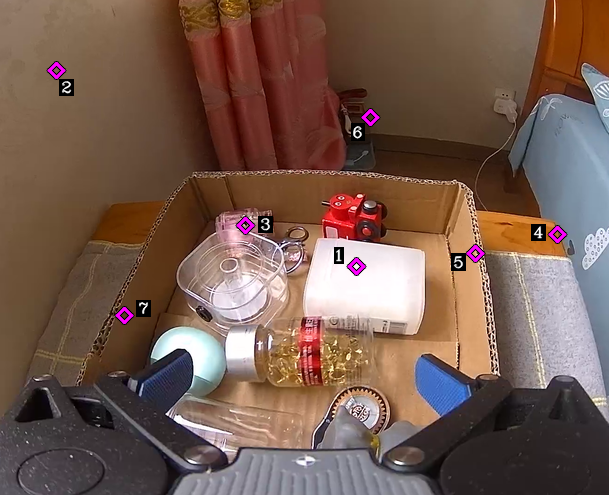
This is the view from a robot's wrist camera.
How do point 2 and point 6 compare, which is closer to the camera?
point 2

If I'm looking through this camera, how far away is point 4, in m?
0.321

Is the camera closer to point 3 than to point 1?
no

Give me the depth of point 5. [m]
0.223

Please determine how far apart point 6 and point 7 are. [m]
1.216

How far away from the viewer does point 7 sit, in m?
0.225

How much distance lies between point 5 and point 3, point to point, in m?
0.187

